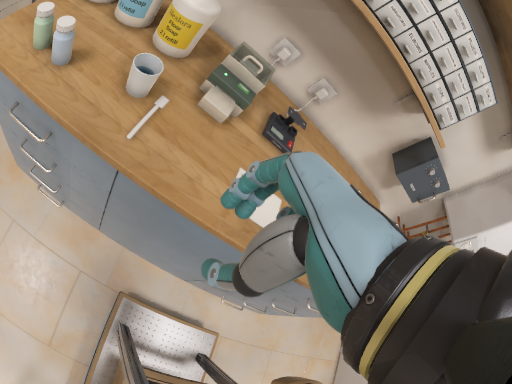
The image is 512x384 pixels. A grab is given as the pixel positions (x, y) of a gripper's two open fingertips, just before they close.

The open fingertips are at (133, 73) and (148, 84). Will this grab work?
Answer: No

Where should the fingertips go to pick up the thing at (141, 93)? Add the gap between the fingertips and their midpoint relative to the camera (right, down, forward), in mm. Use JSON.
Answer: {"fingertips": [[123, 75], [159, 86]], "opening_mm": 82, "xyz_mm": [-234, -226, 408]}

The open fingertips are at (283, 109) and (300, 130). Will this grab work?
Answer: Yes

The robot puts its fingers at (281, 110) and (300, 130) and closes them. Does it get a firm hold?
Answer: Yes

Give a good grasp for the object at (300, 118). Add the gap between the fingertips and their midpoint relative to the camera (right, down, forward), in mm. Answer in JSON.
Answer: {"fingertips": [[280, 116], [300, 127]], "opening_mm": 90, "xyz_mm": [108, -215, 706]}

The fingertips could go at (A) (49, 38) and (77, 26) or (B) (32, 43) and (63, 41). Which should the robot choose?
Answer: A

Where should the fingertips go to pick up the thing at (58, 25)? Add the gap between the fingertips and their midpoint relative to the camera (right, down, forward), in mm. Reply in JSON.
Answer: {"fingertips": [[49, 34], [79, 33]], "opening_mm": 65, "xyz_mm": [-376, -310, 280]}

